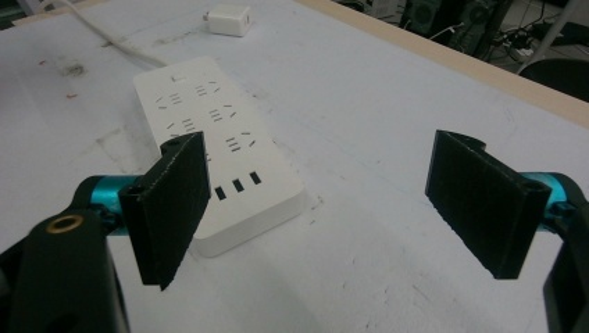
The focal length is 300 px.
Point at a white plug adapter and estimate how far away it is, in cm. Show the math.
Location: (228, 17)
Edge pixels: (206, 20), (250, 20)
Size in the image = 250 - 206 = 44 px
Physical size ≈ 6.1 cm
Distance from the camera = focal length × physical size / size in the image = 300 × 6.1 / 44 = 41.6 cm
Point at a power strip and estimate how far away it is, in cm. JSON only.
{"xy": [193, 100], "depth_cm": 28.6}
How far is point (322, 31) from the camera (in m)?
0.434
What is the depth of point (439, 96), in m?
0.334
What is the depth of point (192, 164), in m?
0.100
